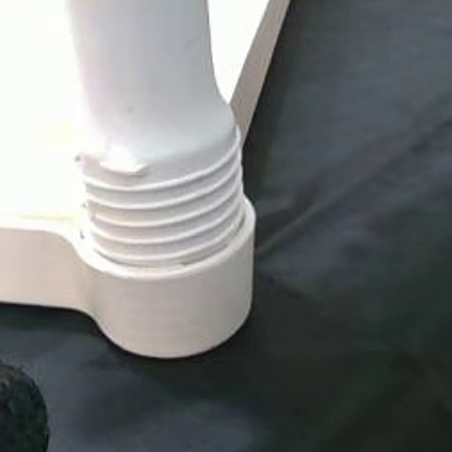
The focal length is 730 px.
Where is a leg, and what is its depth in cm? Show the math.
Location: (163, 206)
Opposite edges: (84, 132), (235, 116)
Apparent span = sqrt((235 - 84)**2 + (132 - 116)**2) = 152 px
Real span ~ 4.2 cm
Distance = focal length * real span / apparent span = 730 * 4.2 / 152 = 20.2 cm
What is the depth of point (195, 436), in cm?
21.6
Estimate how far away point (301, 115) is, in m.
0.362
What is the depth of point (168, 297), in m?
0.223
